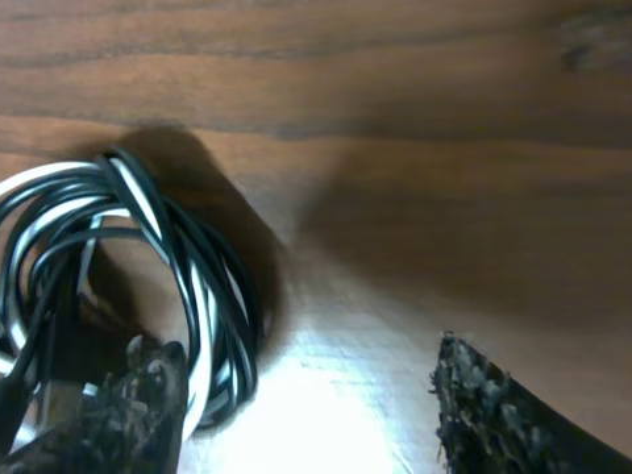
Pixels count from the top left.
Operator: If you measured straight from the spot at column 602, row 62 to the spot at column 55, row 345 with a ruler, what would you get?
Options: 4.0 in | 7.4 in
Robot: 7.4 in
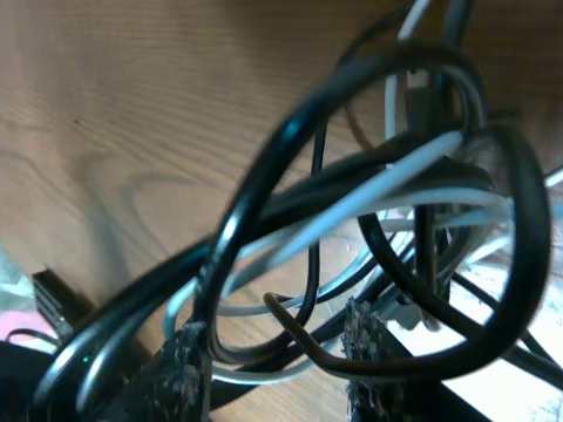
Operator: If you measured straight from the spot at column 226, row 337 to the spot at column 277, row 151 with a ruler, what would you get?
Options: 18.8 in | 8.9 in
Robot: 8.9 in
